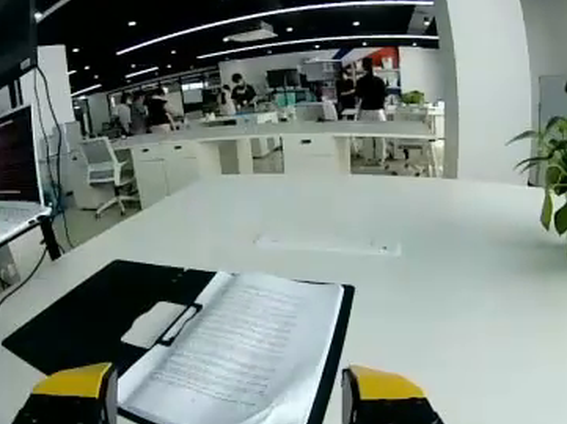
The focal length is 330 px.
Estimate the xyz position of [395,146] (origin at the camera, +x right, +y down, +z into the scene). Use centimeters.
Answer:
(154.0, -88.3, 430.4)

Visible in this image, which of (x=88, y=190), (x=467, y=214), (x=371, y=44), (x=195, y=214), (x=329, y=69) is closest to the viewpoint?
(x=467, y=214)

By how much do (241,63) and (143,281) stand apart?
18.156ft

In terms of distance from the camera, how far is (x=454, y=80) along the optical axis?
237.5cm

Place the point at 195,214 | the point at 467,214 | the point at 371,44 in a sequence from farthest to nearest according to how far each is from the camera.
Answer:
the point at 371,44, the point at 195,214, the point at 467,214

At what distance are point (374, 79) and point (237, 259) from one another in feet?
14.650

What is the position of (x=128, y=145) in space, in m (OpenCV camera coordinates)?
(-1.584, -0.715, 3.121)

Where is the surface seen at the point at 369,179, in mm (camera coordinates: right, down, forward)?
(298, -110, 1110)

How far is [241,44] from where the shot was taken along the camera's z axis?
5.322 meters

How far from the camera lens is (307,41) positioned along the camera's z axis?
225.78 inches

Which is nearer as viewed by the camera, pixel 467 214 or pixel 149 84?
pixel 467 214

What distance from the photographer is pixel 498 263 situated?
0.528 m

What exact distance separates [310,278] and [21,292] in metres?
0.578

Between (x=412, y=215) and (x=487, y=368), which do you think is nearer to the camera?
(x=487, y=368)

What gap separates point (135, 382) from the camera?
309 mm

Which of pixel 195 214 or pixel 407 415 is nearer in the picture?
pixel 407 415

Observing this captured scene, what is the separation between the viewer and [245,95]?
5171mm

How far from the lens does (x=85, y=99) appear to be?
4.747m

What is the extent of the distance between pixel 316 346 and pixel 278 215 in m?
0.480

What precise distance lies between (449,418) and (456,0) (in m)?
2.922

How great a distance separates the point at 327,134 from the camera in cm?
248.1

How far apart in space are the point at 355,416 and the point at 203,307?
410 millimetres

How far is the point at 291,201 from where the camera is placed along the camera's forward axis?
93.8 centimetres
